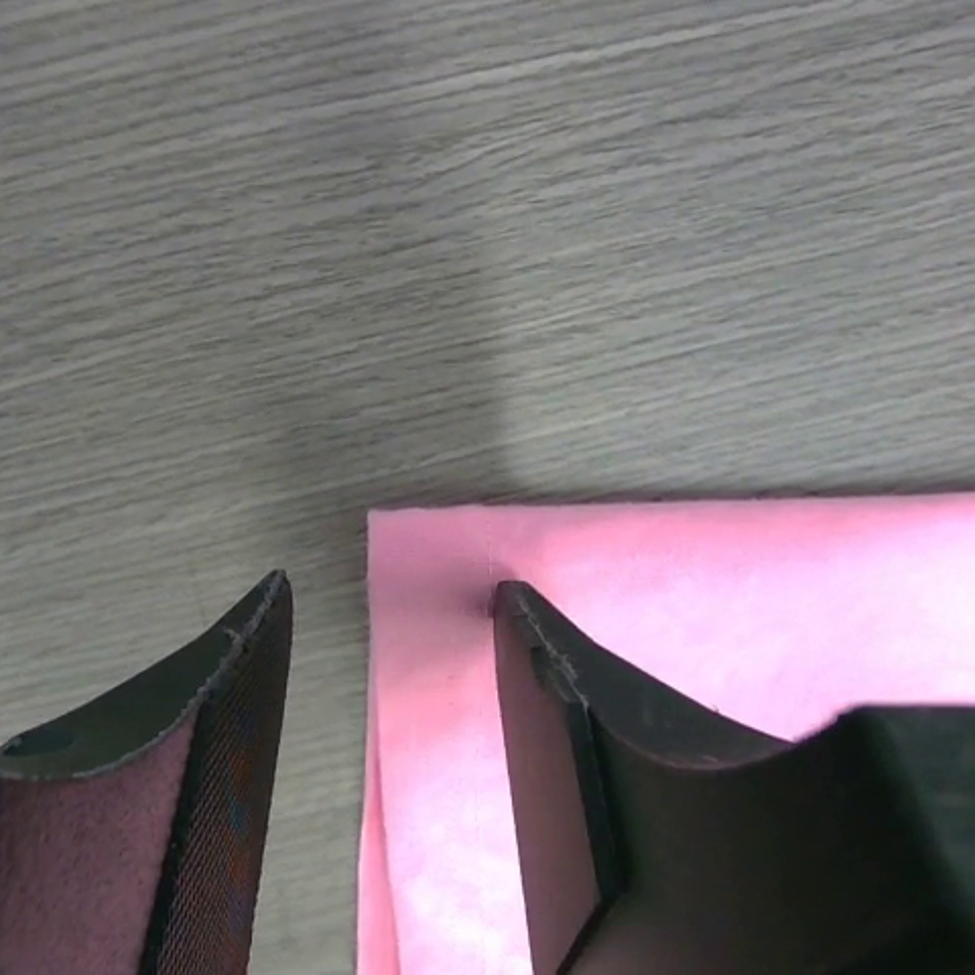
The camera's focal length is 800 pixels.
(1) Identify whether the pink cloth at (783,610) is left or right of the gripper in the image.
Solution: Confirmed: right.
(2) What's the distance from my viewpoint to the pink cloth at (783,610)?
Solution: About 0.169 m.
